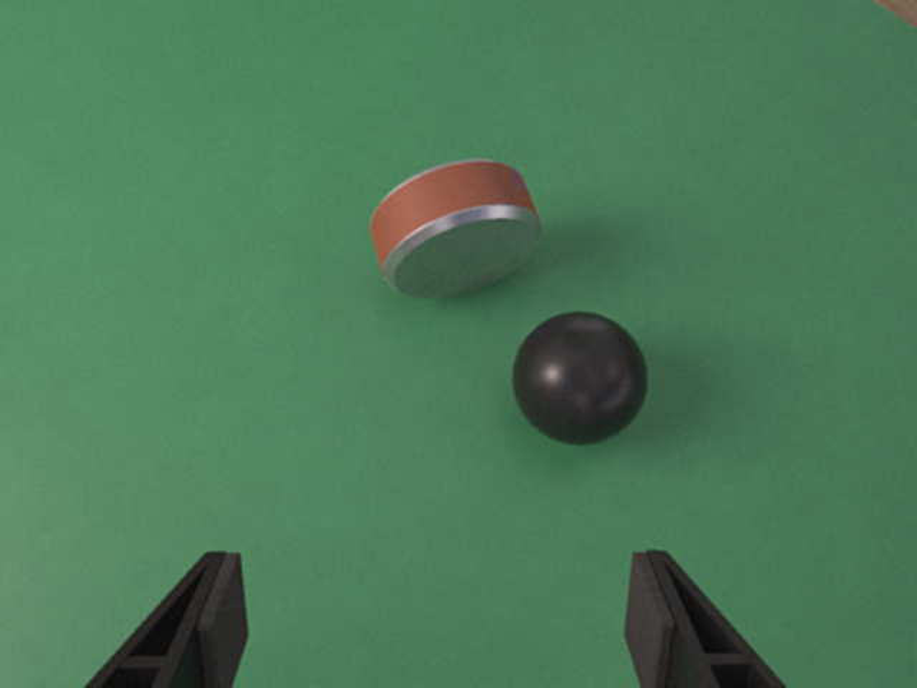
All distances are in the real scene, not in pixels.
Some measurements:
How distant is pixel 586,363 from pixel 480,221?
83 mm
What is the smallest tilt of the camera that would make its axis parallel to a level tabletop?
68°
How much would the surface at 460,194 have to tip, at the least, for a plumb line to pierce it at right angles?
0°
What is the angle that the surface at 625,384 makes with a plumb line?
51°
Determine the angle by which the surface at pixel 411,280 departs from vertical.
0°
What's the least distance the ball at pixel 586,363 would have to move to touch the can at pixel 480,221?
41 mm
